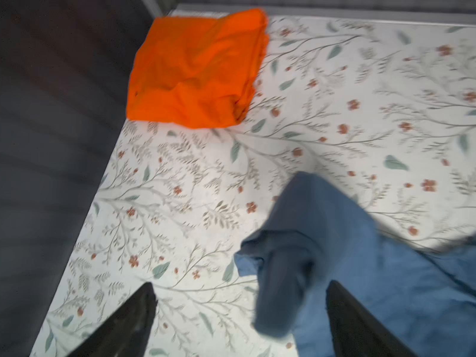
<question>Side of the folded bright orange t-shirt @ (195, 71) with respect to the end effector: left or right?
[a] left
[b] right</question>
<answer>a</answer>
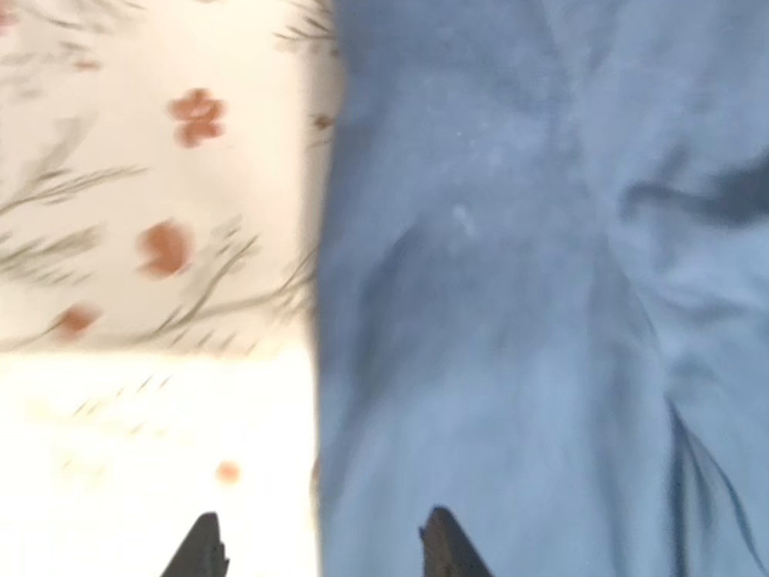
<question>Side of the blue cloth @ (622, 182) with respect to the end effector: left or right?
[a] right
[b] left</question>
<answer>a</answer>
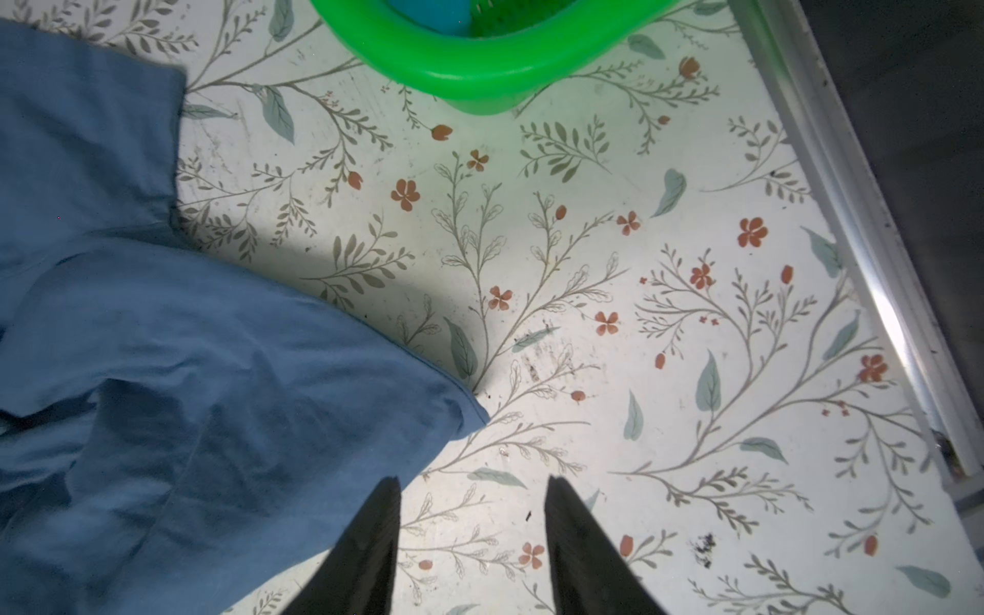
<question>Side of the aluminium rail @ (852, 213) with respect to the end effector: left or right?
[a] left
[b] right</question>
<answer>b</answer>
